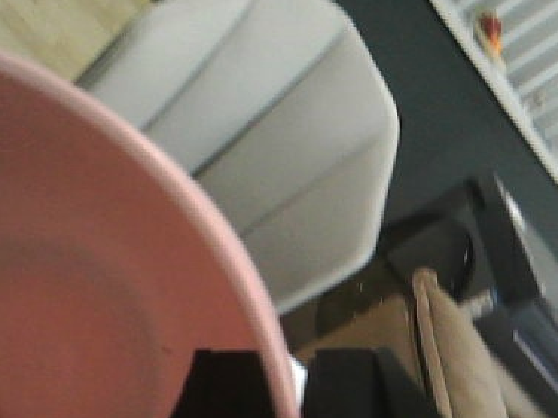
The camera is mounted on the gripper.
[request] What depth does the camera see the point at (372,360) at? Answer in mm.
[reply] 112 mm.
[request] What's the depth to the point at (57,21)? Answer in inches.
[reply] 95.6 in.
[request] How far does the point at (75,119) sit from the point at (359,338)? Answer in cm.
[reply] 162.0 cm.
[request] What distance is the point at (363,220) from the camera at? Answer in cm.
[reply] 113.2 cm.
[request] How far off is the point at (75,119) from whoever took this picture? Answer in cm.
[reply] 13.3 cm.
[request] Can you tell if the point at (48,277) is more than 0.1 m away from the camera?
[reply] Yes.
